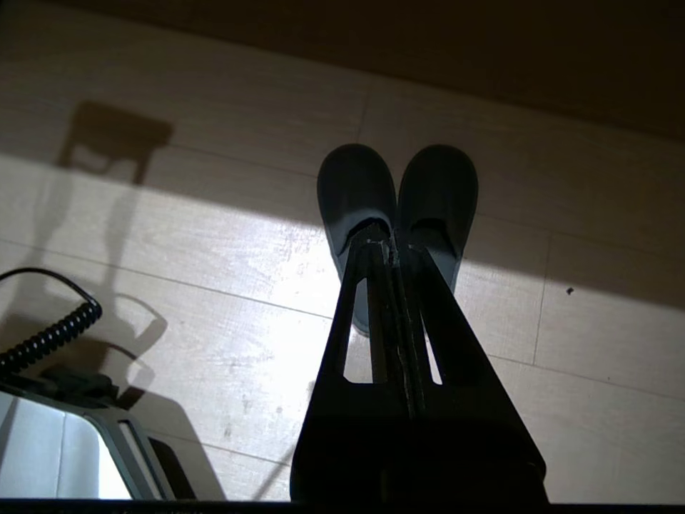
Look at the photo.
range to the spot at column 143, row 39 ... 73.3 cm
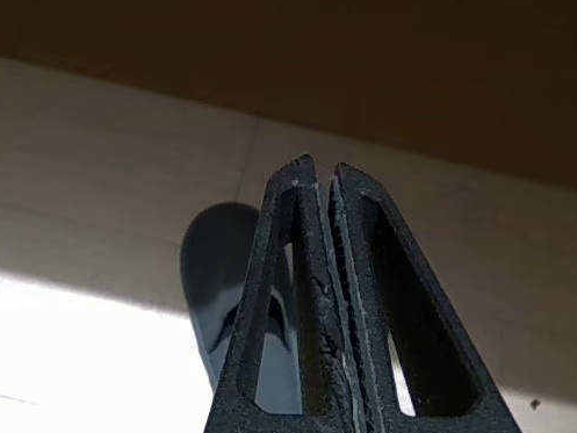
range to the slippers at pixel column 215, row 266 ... 75.1 cm
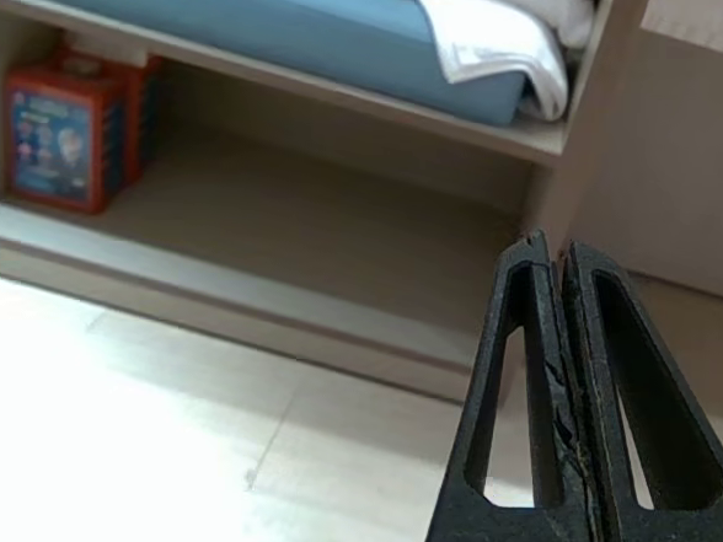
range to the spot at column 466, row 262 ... 135.7 cm
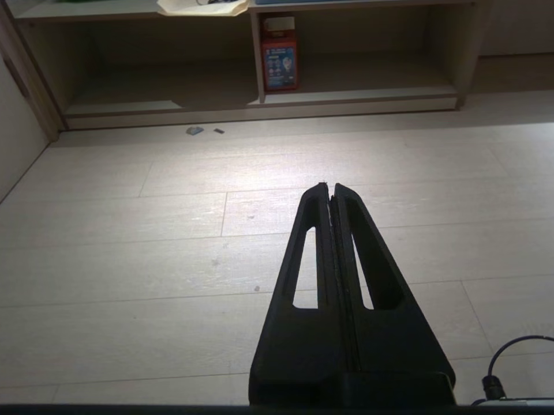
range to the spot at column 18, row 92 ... 134.8 cm
